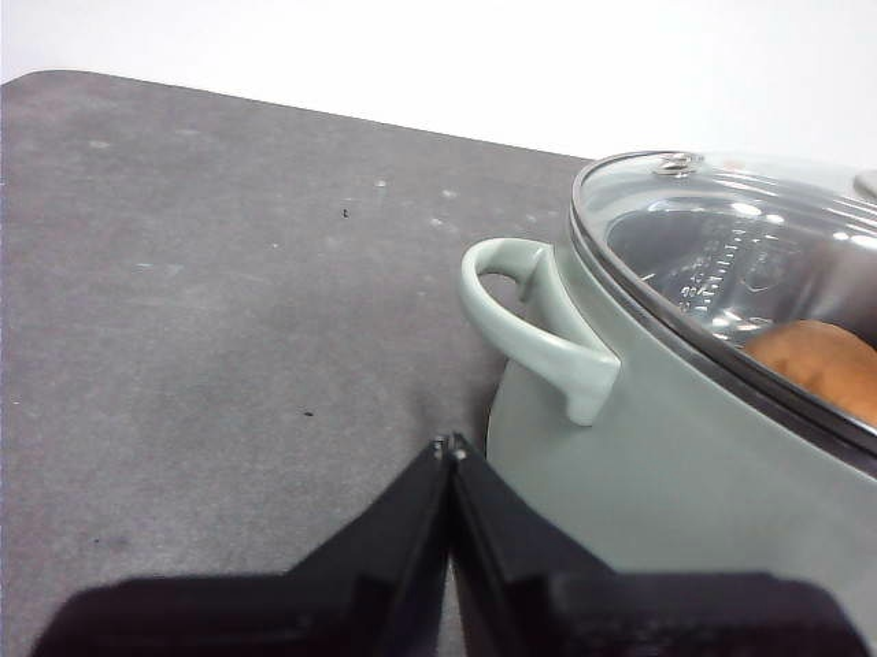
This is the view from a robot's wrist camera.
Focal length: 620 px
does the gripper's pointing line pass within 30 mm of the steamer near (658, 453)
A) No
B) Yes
A
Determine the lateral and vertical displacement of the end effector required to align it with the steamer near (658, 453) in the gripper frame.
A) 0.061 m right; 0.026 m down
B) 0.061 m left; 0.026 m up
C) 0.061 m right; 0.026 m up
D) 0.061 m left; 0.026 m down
A
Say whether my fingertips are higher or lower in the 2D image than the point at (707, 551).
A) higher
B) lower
A
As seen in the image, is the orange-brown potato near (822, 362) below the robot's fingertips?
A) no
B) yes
A
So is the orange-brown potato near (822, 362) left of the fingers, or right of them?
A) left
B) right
B
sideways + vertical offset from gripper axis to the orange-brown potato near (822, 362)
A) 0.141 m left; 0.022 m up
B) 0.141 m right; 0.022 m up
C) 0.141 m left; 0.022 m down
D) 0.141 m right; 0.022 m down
D
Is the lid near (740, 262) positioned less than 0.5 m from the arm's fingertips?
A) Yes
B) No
A
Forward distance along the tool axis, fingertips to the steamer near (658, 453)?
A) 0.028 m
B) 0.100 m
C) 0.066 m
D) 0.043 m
D
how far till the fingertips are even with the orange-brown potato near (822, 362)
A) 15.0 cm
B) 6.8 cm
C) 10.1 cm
C
